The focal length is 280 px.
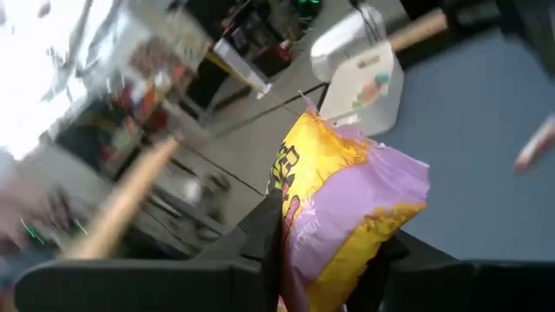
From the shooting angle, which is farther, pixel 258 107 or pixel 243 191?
pixel 258 107

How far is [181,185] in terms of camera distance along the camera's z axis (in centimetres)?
354.9

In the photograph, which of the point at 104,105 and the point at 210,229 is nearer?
the point at 210,229

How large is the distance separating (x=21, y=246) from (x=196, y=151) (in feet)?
8.791

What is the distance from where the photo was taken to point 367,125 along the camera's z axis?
53.9 cm

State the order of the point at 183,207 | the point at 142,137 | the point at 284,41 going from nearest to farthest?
the point at 183,207 < the point at 142,137 < the point at 284,41

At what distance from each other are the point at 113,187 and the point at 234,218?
135.6 centimetres

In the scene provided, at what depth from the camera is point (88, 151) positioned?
2576 millimetres

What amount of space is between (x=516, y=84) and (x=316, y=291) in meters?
0.500

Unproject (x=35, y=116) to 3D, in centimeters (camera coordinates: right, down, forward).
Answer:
(-284.3, -49.1, 324.1)

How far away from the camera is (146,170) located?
1.922 meters

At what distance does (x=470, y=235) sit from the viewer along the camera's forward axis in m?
0.328

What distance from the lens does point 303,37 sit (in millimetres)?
4442

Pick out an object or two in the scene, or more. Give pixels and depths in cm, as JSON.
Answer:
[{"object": "packet", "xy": [334, 208], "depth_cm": 7.0}]

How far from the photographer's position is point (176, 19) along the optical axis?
4309mm

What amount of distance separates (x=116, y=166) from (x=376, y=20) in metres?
2.565

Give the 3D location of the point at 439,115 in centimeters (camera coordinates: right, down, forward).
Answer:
(27.1, -7.3, 47.4)

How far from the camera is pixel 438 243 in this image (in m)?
0.348
